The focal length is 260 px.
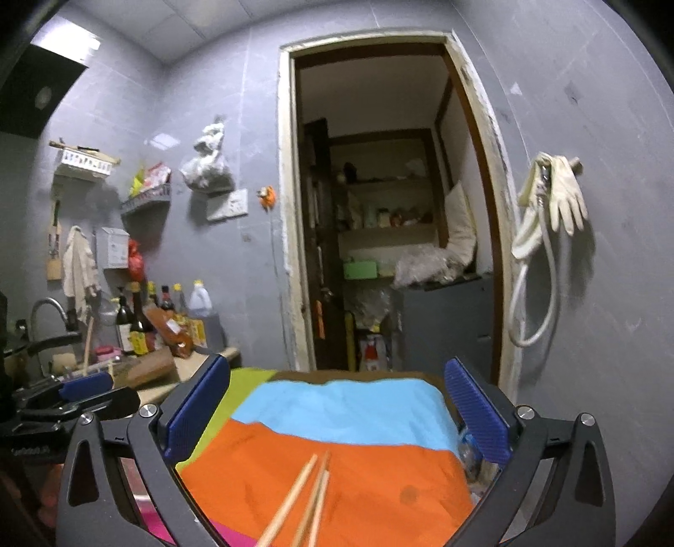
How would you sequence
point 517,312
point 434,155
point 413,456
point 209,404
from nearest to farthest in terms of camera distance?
point 209,404 → point 413,456 → point 517,312 → point 434,155

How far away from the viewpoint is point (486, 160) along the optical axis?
28.16 inches

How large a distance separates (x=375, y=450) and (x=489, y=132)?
0.946m

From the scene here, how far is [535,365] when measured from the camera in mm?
652

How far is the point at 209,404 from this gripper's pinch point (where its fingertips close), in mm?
68

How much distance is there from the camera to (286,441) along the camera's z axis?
0.332 m

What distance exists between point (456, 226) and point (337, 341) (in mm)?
1064

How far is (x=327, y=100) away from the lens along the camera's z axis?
1.684 metres

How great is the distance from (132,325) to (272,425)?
704 mm

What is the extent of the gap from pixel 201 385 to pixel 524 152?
3.268ft

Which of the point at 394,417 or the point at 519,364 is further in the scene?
the point at 519,364

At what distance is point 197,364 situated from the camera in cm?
68.7

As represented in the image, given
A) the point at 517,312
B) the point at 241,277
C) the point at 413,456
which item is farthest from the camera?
the point at 241,277

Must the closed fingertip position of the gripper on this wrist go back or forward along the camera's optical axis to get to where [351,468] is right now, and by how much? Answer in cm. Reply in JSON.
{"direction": "forward", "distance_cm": 13.9}

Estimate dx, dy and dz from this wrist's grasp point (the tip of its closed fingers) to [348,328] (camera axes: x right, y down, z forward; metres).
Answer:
(0.095, 0.296, 1.657)

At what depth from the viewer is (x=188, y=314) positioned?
802 millimetres

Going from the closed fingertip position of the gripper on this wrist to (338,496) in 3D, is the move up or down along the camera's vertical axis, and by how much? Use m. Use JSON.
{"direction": "down", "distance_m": 0.210}

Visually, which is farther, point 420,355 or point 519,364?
point 420,355

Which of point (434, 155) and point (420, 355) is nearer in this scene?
point (420, 355)

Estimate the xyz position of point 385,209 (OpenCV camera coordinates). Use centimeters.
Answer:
(41.2, -57.5, 200.6)

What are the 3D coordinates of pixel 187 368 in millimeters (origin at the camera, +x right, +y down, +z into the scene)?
(-432, 258, 643)

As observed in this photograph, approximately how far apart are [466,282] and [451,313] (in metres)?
0.158

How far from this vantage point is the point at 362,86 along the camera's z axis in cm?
150.5

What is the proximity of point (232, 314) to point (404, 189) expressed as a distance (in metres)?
1.687

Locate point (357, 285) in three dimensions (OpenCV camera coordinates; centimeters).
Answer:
(17.6, 3.4, 202.5)

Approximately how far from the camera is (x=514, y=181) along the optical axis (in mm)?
645

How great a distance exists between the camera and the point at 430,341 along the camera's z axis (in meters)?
1.085
